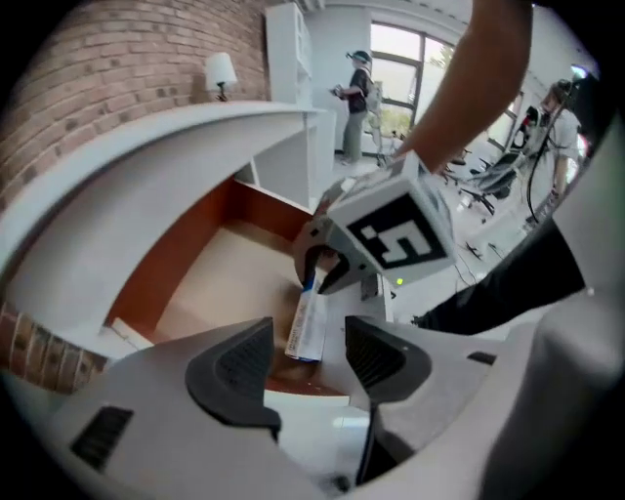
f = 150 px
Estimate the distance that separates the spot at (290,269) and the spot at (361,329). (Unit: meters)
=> approximately 0.252 meters
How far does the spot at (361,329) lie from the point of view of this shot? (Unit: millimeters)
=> approximately 74 millimeters
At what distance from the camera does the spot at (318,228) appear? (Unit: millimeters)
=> approximately 168 millimeters
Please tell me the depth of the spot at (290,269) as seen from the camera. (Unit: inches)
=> approximately 12.4 inches
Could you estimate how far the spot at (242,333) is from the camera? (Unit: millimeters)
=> approximately 65 millimeters
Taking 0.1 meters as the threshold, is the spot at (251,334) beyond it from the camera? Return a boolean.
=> false
